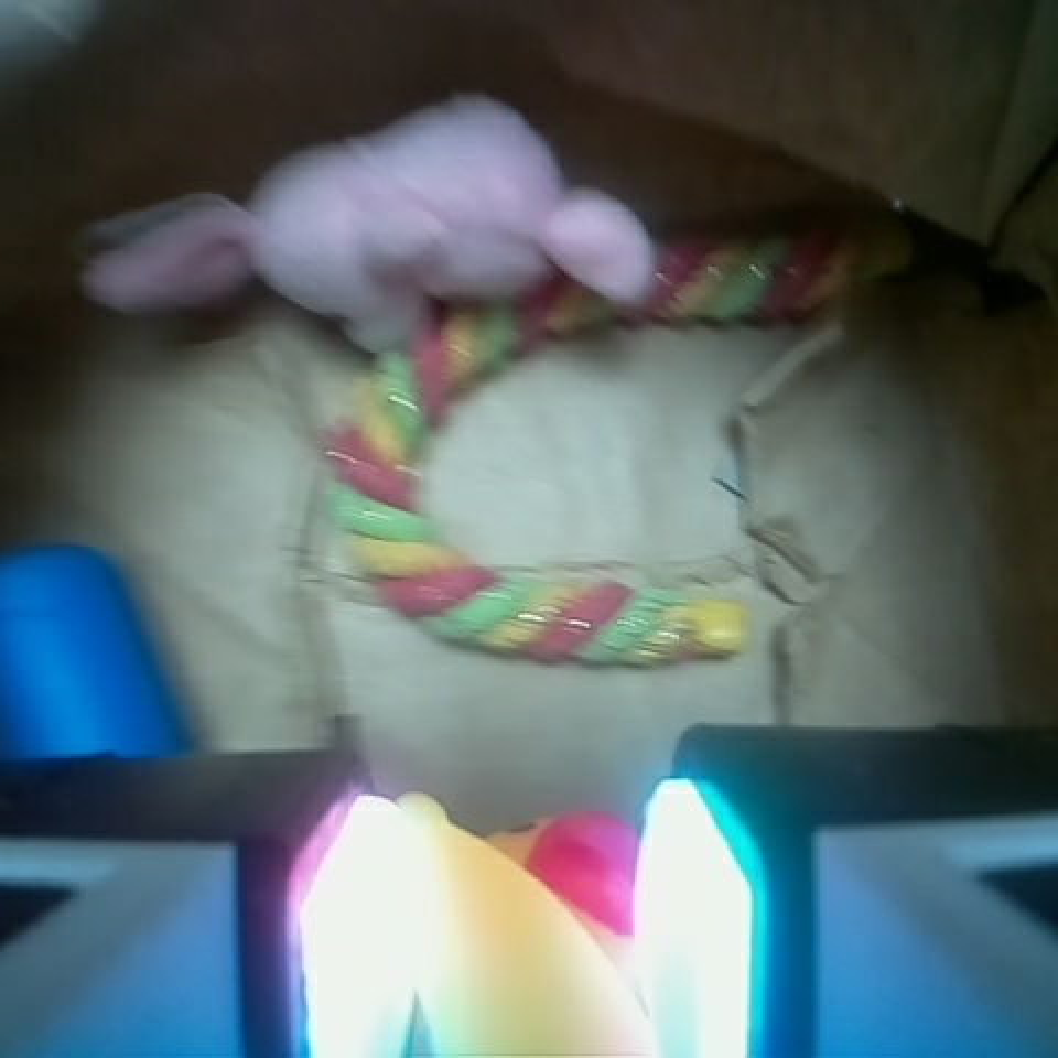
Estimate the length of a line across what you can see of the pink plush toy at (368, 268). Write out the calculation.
Actual span: about 4.2 cm
Endpoints: (344, 141), (384, 349)
Span in pixels = sqrt((384 - 344)^2 + (349 - 141)^2) = 212 px
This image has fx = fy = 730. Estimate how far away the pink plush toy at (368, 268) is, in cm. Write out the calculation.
Distance = focal length * actual span / span in pixels = 730 * 4.2 / 212 = 14.5 cm
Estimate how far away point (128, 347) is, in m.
0.172
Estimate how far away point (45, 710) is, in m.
0.137
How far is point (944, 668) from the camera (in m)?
0.166
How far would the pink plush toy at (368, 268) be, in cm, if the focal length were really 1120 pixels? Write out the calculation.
Distance = focal length * actual span / span in pixels = 1120 * 4.2 / 212 = 22.2 cm
